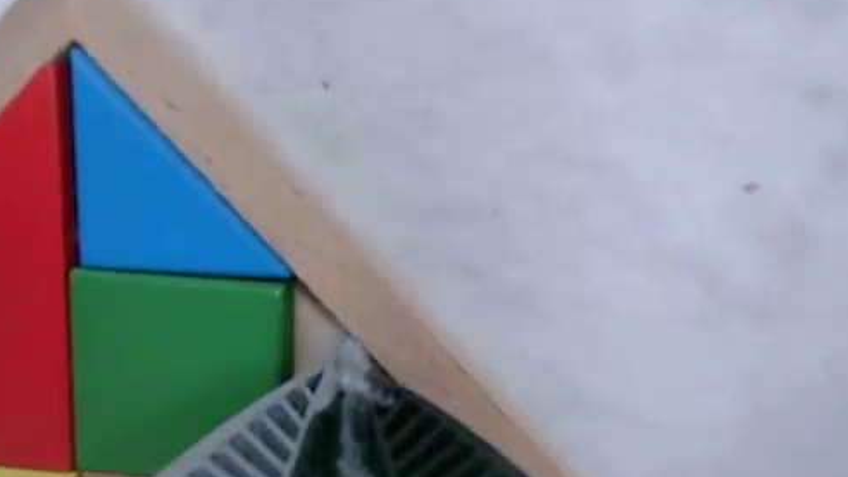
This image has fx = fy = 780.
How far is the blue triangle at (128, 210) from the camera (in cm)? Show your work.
Real size ~ 2.4 cm
Edges: (77, 259), (184, 159)
Apparent size = sqrt((184 - 77)**2 + (259 - 159)**2) = 146 px
Depth = focal length * real size / apparent size = 780 * 2.4 / 146 = 12.8 cm
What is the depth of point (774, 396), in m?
0.127
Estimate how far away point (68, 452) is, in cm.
13.1
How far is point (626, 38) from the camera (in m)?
0.117
